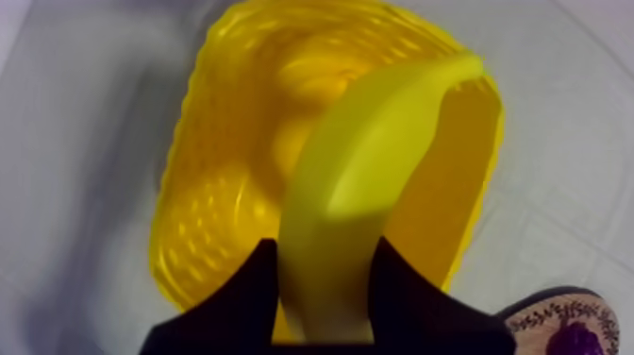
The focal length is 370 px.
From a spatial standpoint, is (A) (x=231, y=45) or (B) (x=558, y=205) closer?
(A) (x=231, y=45)

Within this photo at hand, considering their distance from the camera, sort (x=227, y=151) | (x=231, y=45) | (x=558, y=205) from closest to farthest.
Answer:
(x=231, y=45) → (x=227, y=151) → (x=558, y=205)

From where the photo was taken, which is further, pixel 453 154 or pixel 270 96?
pixel 270 96

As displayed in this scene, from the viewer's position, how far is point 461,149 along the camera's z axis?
232 mm

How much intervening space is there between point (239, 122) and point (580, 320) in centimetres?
44.4

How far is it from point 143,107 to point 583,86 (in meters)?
0.472

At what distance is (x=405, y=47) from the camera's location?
10.02 inches

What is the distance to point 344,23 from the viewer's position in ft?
0.855

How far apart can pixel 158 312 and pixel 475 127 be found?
0.339 m

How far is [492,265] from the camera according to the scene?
342mm

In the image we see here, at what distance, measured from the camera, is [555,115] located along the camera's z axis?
328 millimetres

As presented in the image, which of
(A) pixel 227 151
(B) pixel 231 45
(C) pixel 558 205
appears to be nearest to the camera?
(B) pixel 231 45

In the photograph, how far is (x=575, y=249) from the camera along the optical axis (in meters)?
0.344

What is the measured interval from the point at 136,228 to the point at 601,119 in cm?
52.9

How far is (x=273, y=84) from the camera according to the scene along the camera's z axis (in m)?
0.306

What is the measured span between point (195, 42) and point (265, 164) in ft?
0.438

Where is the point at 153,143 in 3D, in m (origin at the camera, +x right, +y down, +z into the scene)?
(-0.155, -0.035, 0.321)

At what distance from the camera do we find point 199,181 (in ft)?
0.883

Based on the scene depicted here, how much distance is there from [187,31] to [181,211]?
17.6 centimetres

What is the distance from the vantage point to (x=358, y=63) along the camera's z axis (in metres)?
0.304

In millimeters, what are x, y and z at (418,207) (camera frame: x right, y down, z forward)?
(77, 20, 269)

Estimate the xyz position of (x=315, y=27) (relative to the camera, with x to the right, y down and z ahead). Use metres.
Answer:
(-0.001, -0.122, 0.275)
